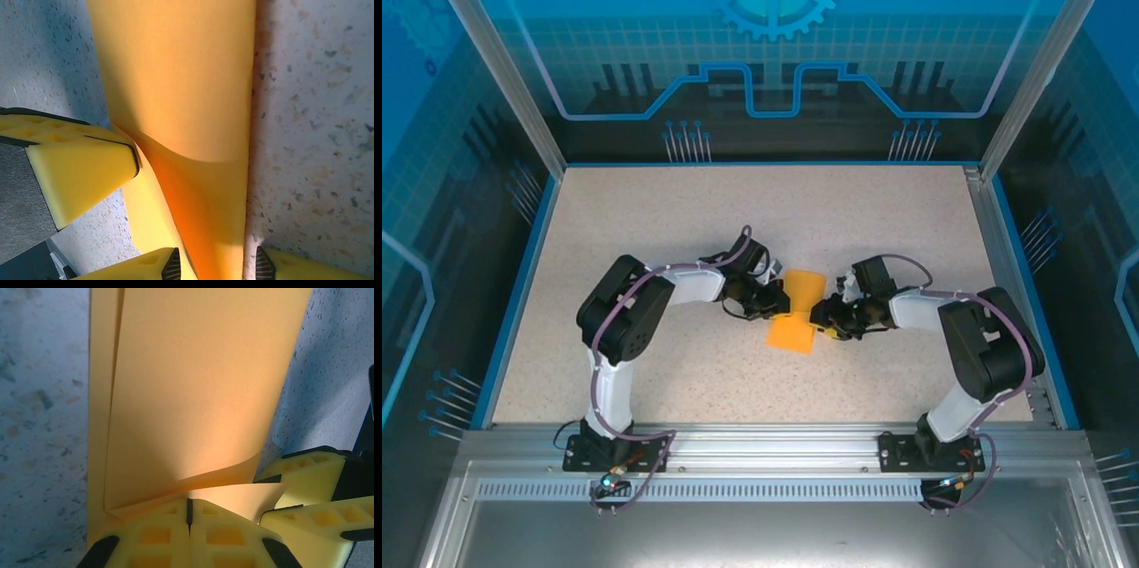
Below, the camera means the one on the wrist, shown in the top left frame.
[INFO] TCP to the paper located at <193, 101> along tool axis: 1.9 cm.
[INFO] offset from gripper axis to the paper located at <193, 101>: Left by 0.9 cm and up by 5.2 cm.
